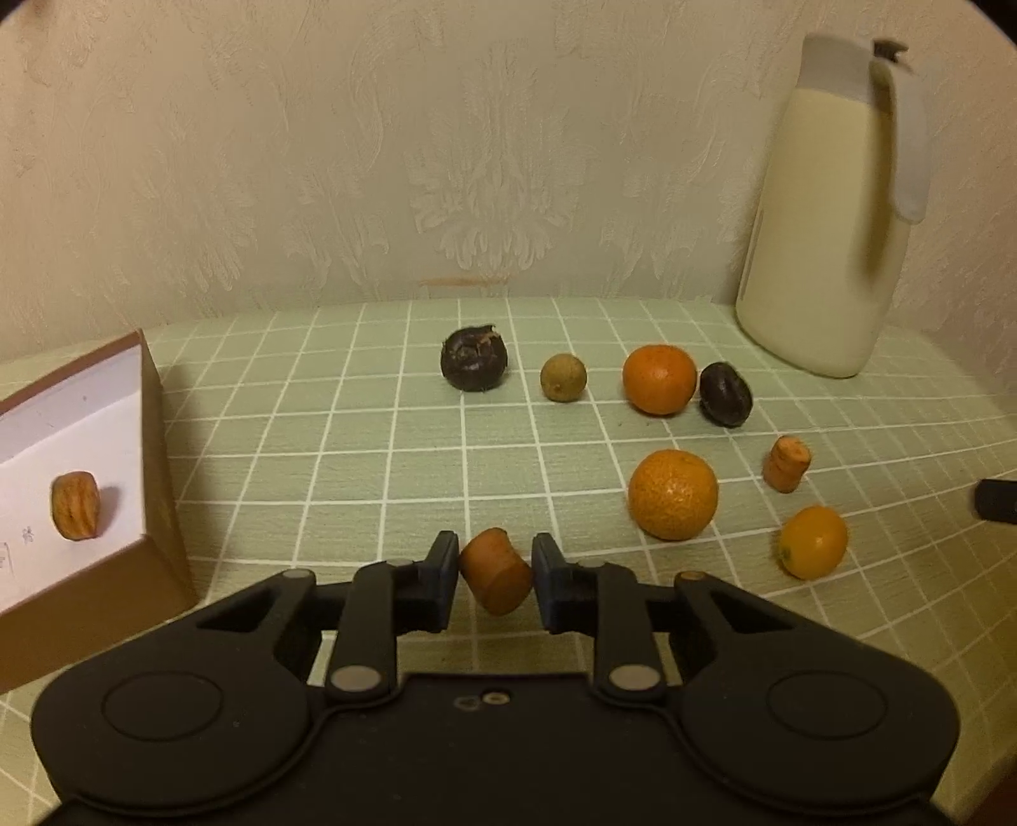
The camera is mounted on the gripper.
Q: Where in the image do you see a small yellow-orange fruit, and how far from the camera (in cm)?
A: (814, 542), 16.1 cm
Q: Where in the image do you see the brown box, and how far from the camera (in cm)?
A: (159, 509), 15.9 cm
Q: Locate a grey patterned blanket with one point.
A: No grey patterned blanket in this image
Q: Find the green checked tablecloth and give the pixel.
A: (356, 439)
Q: Where in the image do you see the small brown-green fruit, and how far from the camera (in cm)?
A: (563, 377), 25.4 cm
